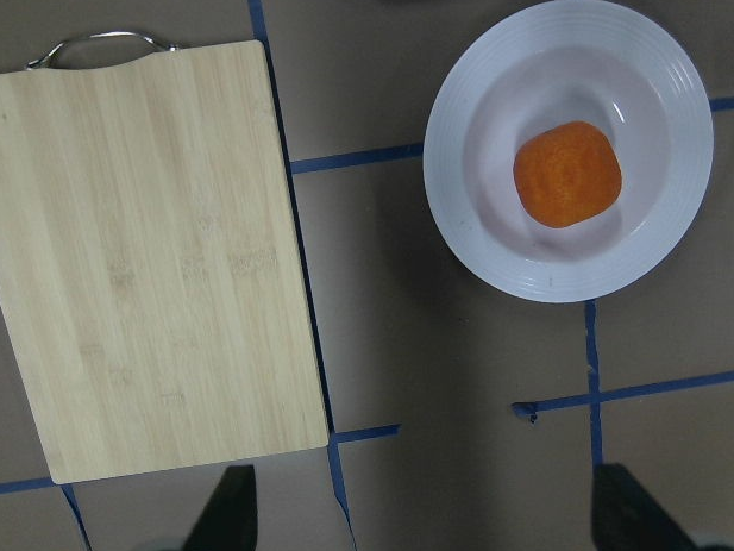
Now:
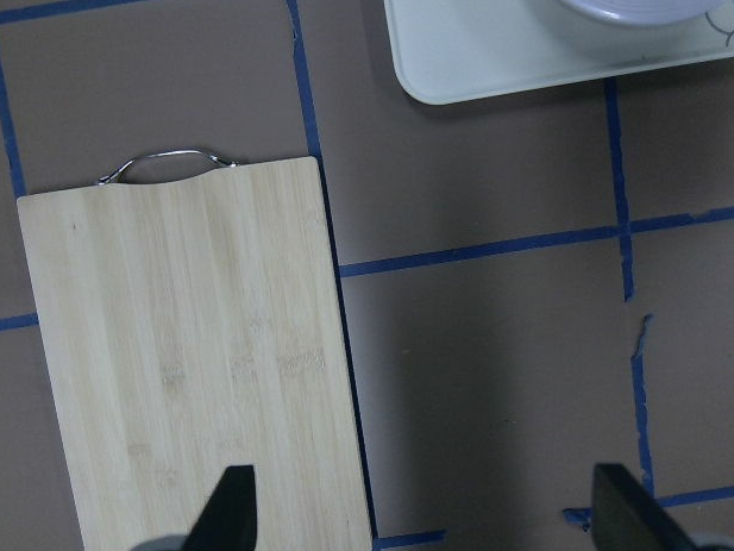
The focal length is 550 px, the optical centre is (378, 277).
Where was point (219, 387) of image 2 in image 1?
[169, 286]
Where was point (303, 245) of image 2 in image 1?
[251, 138]
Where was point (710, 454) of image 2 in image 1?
[655, 348]
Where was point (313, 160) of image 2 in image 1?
[258, 44]
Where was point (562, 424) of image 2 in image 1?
[514, 321]
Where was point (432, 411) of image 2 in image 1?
[386, 309]
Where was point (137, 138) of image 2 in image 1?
[66, 19]
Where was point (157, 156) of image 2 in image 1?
[90, 38]
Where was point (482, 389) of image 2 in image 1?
[436, 287]
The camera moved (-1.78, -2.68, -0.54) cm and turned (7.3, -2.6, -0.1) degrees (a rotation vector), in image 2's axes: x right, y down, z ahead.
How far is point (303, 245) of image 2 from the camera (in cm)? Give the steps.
In image 1: (251, 138)
Lens distortion: small
Without the rotation = (251, 138) rotated by (-7.3, 2.6, 0.1) degrees = (280, 211)
Shift in y = 211 − 245 = -34 px
Pixels from centre = 211 − 277 = -66 px
Depth = (focal length × move down − pixels from centre × move ahead) / shift = (550 × (-2.68) − (-66) × (-0.54)) / (-34) = (-1474 − 35.64) / (-34) = -1509.64 / (-34) = 44.4 cm
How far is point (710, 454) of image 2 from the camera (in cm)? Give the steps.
In image 1: (655, 348)
Lens distortion: small
Without the rotation = (655, 348) rotated by (-7.3, 2.6, 0.1) degrees = (695, 424)
Shift in y = 424 − 454 = -30 px
Pixels from centre = 424 − 277 = 147 px
Depth = (focal length × move down − pixels from centre × move ahead) / shift = (550 × (-2.68) − 147 × (-0.54)) / (-30) = (-1474 − (-79.38)) / (-30) = -1394.62 / (-30) = 46.5 cm
